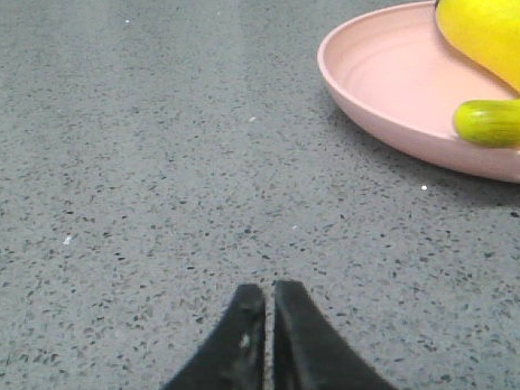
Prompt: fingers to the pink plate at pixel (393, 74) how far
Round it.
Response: 24 centimeters

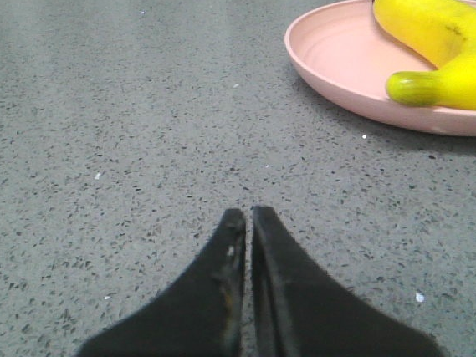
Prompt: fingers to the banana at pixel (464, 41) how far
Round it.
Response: 20 centimeters

